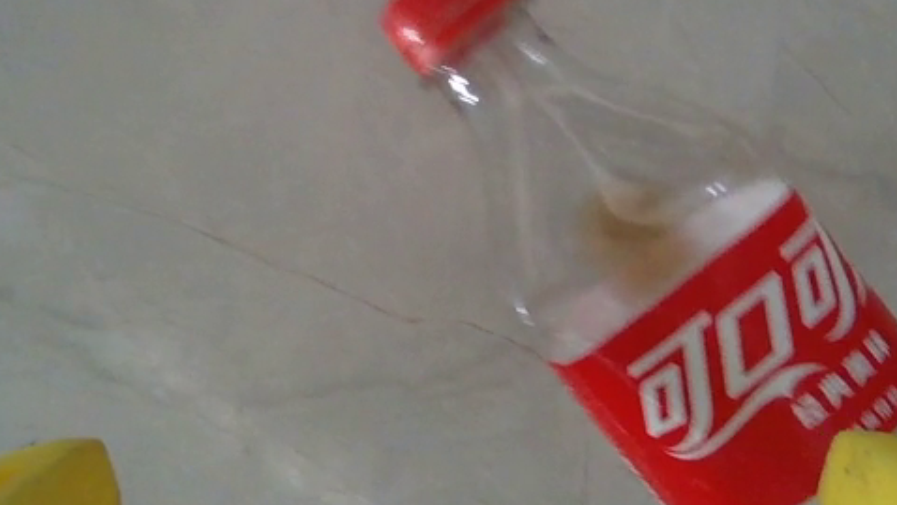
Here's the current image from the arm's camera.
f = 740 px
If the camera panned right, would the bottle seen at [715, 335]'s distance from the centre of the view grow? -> No.
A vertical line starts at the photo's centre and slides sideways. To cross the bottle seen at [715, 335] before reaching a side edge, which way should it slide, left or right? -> Right.
